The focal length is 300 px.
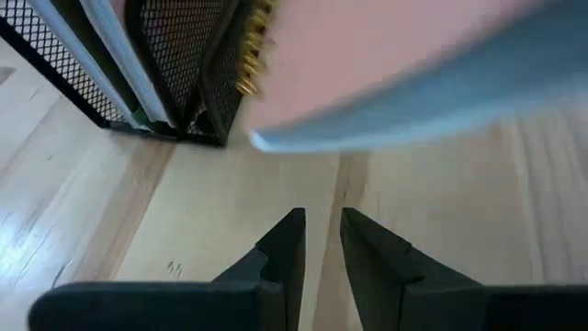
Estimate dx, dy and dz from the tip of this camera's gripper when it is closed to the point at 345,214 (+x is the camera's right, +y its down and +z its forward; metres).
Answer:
(0.006, -0.004, -0.011)

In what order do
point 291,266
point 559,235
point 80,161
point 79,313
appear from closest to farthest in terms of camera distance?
1. point 79,313
2. point 291,266
3. point 559,235
4. point 80,161

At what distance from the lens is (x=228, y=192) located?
6.14 inches

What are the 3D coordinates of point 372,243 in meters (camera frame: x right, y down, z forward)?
(0.019, 0.019, 0.076)

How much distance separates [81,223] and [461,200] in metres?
0.19

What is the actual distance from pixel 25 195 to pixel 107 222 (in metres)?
0.05

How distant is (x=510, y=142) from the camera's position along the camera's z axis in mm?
165

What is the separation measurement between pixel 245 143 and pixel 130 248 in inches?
3.09

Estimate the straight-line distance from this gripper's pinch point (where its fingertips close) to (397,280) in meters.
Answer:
0.05

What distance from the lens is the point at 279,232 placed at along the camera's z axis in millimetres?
83

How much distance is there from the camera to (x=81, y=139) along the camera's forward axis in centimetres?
17.6

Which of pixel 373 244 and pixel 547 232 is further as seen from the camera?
pixel 547 232

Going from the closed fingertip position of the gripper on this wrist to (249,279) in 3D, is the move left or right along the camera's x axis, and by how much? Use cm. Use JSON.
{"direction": "left", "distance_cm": 1.9}

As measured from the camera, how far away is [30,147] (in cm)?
17.4

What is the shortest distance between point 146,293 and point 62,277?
14.1cm

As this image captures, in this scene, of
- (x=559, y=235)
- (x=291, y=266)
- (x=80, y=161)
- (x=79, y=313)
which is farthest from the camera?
(x=80, y=161)

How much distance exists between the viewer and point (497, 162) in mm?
159

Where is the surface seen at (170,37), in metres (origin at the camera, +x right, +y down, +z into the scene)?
(-0.055, -0.057, 0.129)

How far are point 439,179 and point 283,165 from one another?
0.08 meters

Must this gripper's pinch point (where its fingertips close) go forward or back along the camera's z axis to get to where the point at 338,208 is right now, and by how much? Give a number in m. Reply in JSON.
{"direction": "forward", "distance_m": 0.040}

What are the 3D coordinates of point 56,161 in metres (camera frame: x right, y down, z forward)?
(-0.138, -0.004, 0.169)

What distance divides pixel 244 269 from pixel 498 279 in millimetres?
125

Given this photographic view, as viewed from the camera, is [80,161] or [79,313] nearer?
[79,313]

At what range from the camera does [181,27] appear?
13.6 cm

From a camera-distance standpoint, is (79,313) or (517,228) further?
(517,228)

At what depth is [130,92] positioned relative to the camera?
135 millimetres

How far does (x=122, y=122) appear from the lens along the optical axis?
0.575 ft
